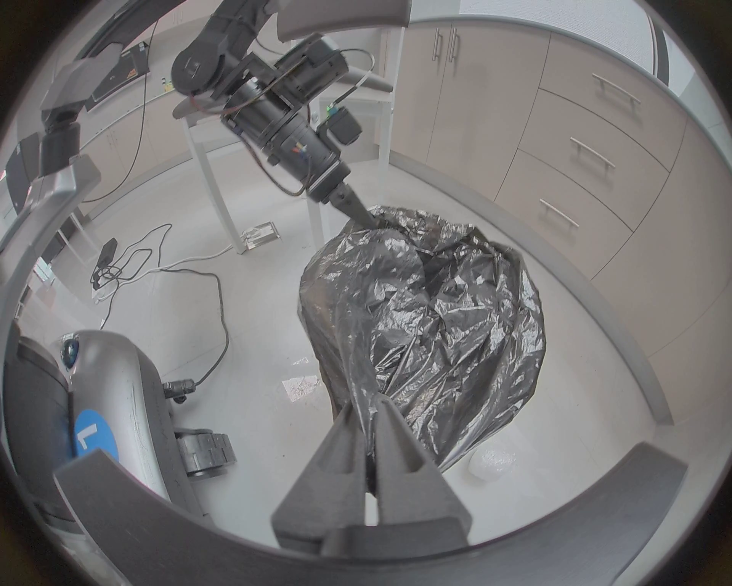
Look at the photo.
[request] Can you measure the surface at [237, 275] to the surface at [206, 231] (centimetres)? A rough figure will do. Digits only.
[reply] 37
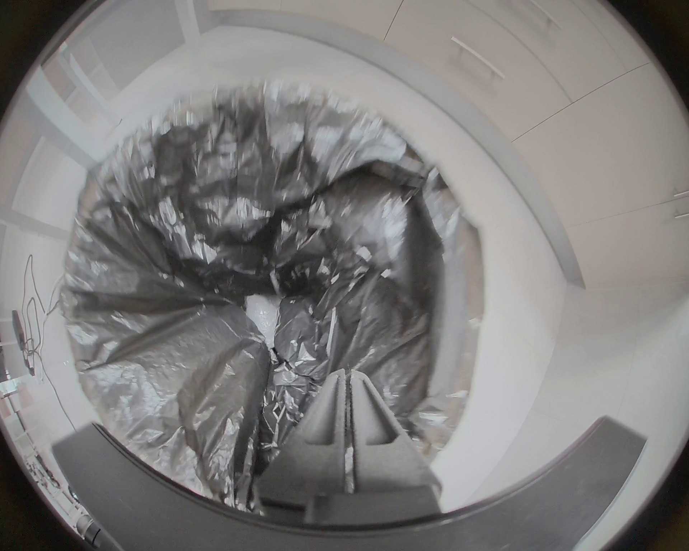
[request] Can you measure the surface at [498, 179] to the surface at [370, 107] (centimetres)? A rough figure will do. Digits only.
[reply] 47
